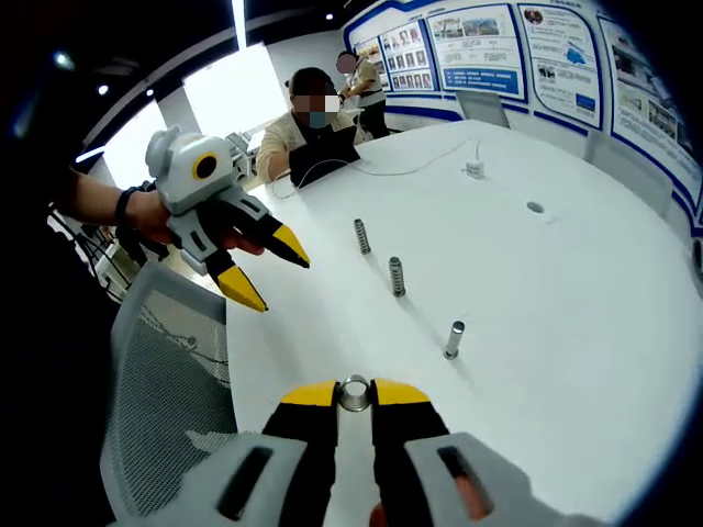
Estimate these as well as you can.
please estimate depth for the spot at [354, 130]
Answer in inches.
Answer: 23.5 inches
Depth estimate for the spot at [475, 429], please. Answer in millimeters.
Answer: 158 millimeters
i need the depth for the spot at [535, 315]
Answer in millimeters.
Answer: 216 millimeters
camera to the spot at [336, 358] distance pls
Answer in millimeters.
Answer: 250 millimeters
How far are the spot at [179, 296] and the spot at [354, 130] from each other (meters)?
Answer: 0.621 meters
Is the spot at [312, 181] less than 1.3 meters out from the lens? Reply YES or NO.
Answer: YES
